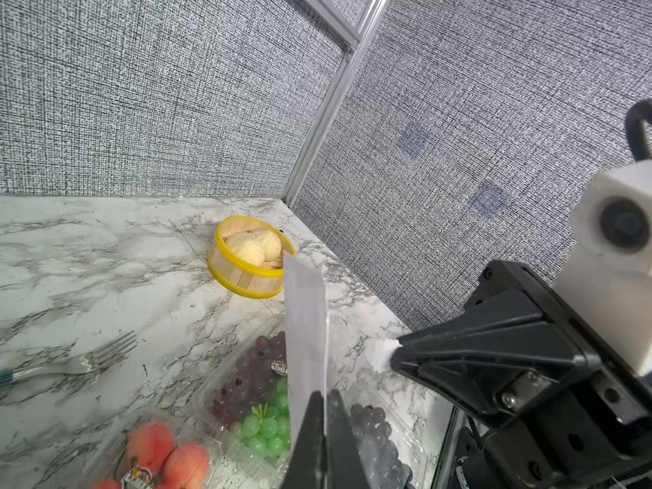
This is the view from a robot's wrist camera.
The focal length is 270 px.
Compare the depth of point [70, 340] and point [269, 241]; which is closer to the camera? Looking at point [70, 340] and point [269, 241], what sits nearer the lens is point [70, 340].
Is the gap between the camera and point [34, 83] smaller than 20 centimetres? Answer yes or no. No.
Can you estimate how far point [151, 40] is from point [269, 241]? As the crow flies, point [269, 241] to point [151, 40] is 35.7 centimetres.
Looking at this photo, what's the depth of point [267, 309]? By my estimate, point [267, 309] is 49.0 centimetres from the camera.
